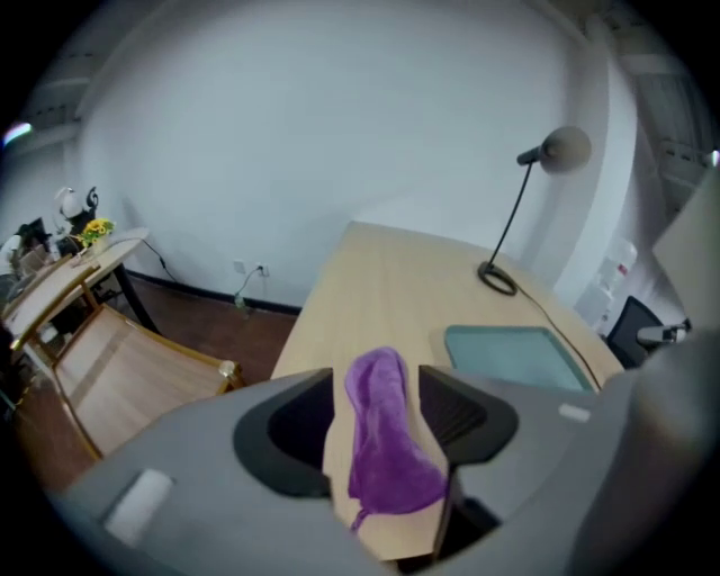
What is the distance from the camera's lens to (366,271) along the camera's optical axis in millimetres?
380

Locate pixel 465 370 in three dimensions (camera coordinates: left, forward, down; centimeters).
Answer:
(-14.4, 20.7, 12.1)

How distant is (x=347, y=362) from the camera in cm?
20.0

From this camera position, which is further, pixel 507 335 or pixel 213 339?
pixel 213 339

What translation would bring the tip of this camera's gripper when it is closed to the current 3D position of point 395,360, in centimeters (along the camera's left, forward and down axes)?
(-3.1, 9.4, 4.2)

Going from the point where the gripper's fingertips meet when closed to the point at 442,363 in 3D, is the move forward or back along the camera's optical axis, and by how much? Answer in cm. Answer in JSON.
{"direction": "forward", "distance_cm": 10.4}

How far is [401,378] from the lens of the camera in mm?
186

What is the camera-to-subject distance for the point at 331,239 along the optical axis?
0.81 m

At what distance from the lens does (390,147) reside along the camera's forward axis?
0.57 metres

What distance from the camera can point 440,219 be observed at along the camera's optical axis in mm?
719

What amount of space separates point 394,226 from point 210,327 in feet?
4.65

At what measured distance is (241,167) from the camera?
23.91 inches

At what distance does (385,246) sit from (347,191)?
0.36 m

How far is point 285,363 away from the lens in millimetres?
185

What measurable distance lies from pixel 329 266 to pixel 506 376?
0.40 m

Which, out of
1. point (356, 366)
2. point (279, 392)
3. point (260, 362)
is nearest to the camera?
point (279, 392)

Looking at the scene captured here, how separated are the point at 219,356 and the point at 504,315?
1.42 metres

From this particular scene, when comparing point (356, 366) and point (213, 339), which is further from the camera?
point (213, 339)

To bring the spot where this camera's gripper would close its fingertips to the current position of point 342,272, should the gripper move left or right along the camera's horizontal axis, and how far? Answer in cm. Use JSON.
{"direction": "left", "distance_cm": 5.5}

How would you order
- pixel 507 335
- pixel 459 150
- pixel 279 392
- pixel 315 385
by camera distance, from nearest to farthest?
pixel 279 392 < pixel 315 385 < pixel 507 335 < pixel 459 150

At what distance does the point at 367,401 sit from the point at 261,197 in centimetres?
92.4

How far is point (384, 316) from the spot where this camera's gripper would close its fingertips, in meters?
0.17

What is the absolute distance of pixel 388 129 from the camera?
0.54 meters

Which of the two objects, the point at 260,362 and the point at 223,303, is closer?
the point at 260,362

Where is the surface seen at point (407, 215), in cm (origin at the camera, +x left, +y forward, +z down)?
(-19.3, 71.2, -31.6)

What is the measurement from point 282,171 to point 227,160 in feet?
1.08

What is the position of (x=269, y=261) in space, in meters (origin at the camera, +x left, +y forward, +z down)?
(0.548, 0.897, -0.141)
